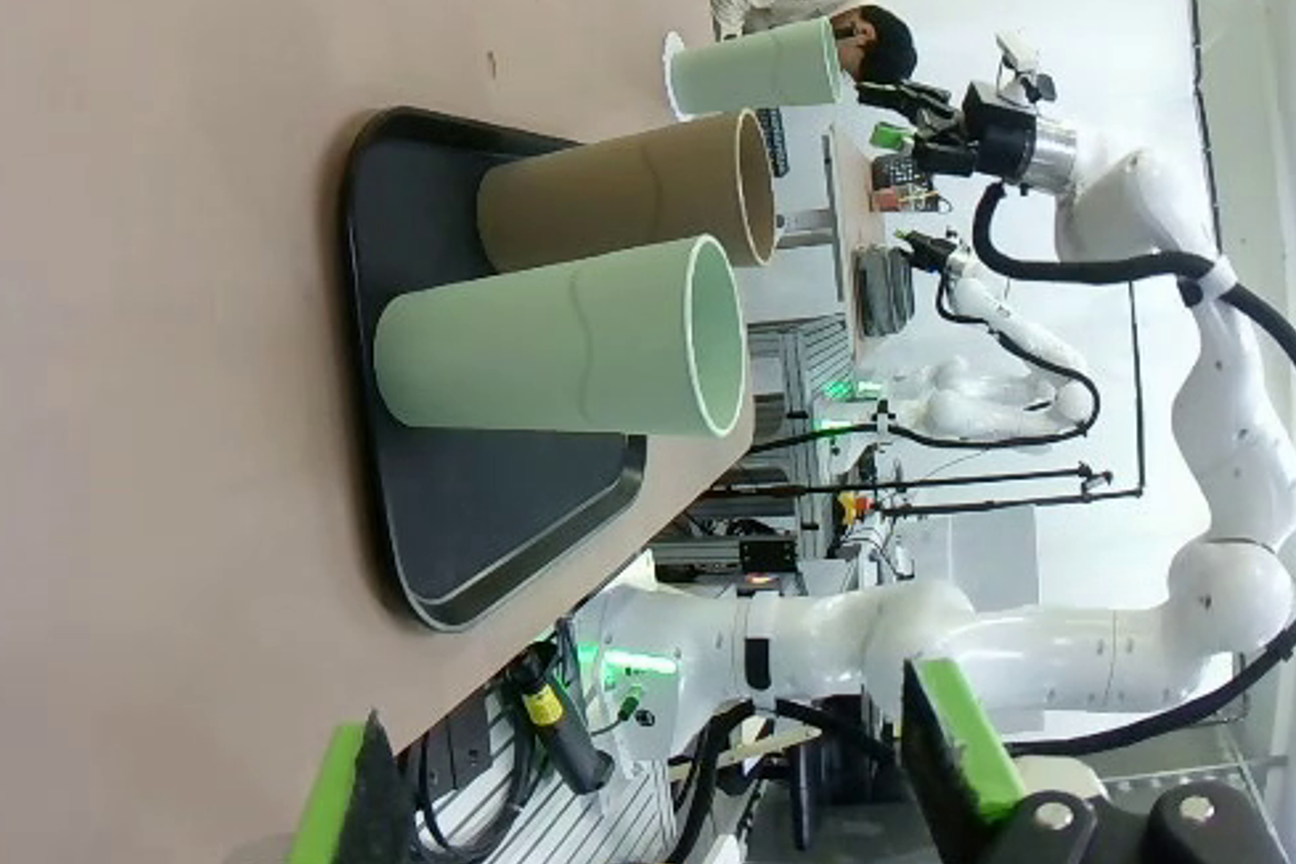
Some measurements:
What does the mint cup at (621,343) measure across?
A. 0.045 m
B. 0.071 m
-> B
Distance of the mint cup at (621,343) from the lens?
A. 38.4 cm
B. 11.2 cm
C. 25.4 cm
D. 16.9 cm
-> A
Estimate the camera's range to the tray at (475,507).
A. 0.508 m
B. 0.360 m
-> A
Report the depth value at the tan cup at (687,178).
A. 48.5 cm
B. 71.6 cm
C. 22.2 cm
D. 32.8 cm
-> A
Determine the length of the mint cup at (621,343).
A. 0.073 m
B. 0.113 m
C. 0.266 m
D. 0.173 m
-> D
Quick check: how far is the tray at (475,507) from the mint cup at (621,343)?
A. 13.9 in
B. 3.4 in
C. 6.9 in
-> C
